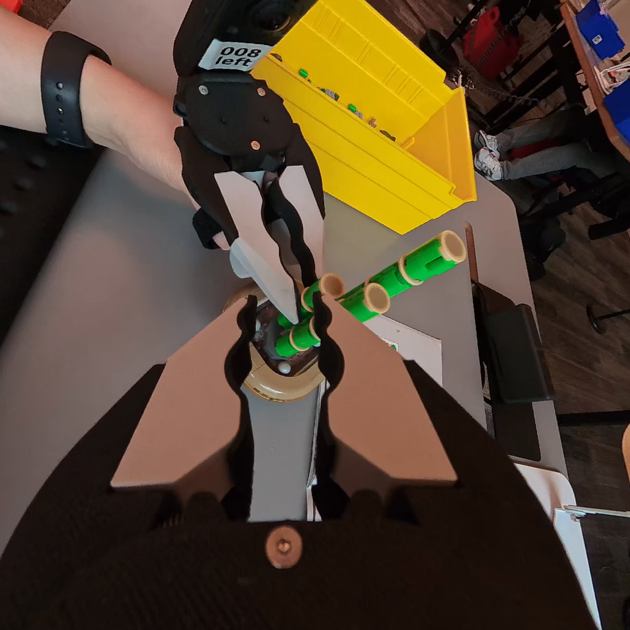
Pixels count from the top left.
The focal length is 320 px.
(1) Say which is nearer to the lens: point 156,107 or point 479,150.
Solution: Point 156,107.
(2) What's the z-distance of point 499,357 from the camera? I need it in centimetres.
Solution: Around 47.1 cm.
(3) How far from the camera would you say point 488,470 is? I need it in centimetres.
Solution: Around 6.7 cm.
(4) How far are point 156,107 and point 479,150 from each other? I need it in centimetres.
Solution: Around 277.9 cm.
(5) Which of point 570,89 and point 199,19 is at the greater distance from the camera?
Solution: Point 570,89.
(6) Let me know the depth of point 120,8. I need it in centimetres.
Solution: Around 32.6 cm.
